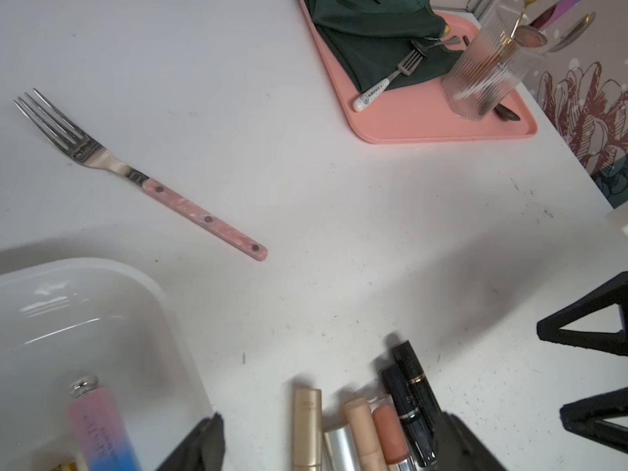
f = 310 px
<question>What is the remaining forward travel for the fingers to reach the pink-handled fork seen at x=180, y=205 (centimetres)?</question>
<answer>19.1</answer>
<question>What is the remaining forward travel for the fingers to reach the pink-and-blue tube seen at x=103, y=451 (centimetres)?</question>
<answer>4.9</answer>
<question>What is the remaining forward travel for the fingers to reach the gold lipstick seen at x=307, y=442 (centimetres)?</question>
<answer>7.9</answer>
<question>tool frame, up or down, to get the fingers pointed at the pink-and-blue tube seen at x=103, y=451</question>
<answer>down</answer>
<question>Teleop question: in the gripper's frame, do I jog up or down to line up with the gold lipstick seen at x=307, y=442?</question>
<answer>down</answer>
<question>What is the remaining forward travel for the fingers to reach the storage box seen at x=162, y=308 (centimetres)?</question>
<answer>8.4</answer>
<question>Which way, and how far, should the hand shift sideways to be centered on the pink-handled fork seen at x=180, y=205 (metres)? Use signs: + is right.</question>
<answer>-0.127</answer>
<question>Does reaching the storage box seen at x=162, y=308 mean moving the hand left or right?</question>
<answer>left</answer>
